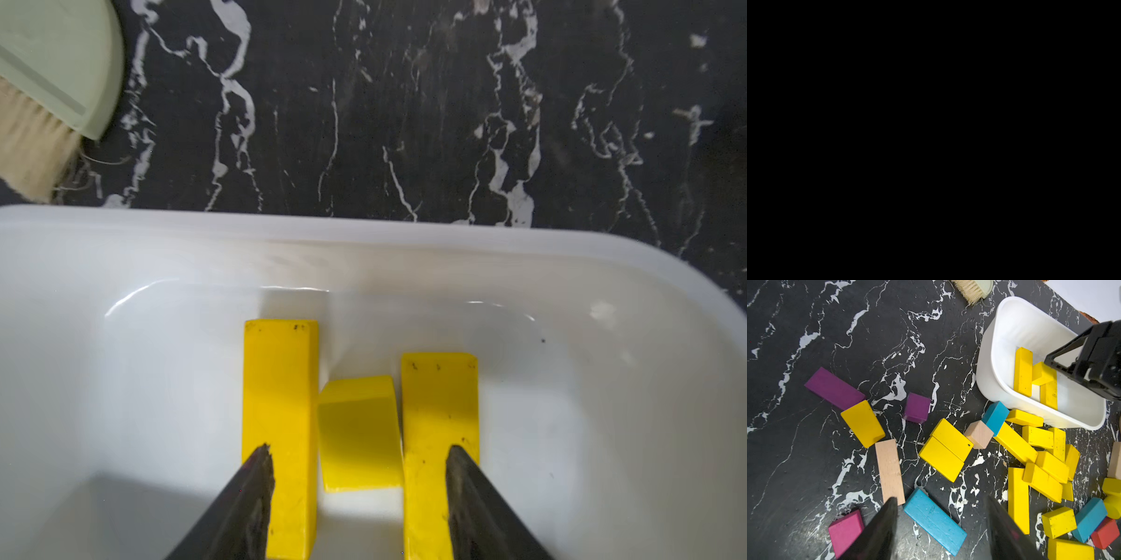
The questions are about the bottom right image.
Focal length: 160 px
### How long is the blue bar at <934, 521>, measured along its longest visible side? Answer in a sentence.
It measures roughly 9.0 centimeters.

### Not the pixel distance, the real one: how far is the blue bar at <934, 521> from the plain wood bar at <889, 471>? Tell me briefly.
Approximately 8.2 centimeters.

